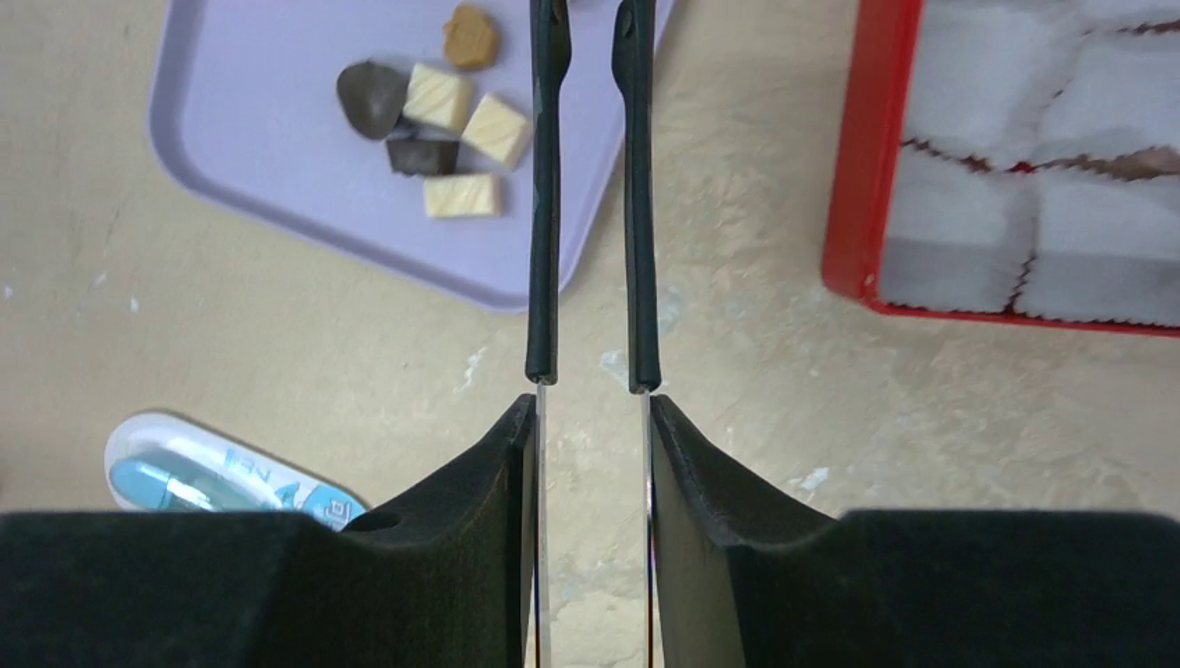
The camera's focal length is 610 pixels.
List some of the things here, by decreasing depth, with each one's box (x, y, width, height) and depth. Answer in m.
- white and blue object: [104, 413, 262, 117], 0.326 m
- purple tray: [149, 0, 474, 312], 0.295 m
- white block: [878, 148, 157, 165], 0.281 m
- white block: [423, 174, 79, 44], 0.280 m
- white block: [462, 95, 70, 73], 0.274 m
- white block: [402, 64, 73, 70], 0.272 m
- black block: [385, 138, 74, 39], 0.271 m
- white block: [1017, 170, 163, 156], 0.266 m
- white block: [904, 0, 180, 170], 0.265 m
- white block: [1035, 33, 145, 130], 0.252 m
- red box: [822, 0, 358, 338], 0.234 m

